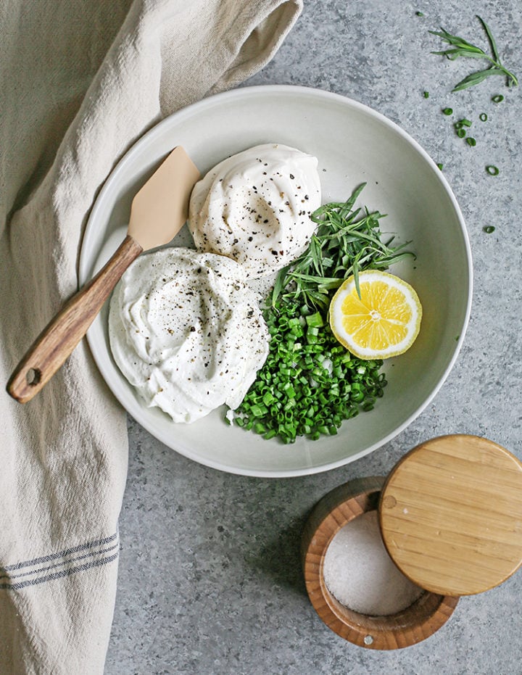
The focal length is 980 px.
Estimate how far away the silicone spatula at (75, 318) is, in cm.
61.3
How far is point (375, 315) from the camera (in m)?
0.64
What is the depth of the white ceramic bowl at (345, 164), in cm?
65.4
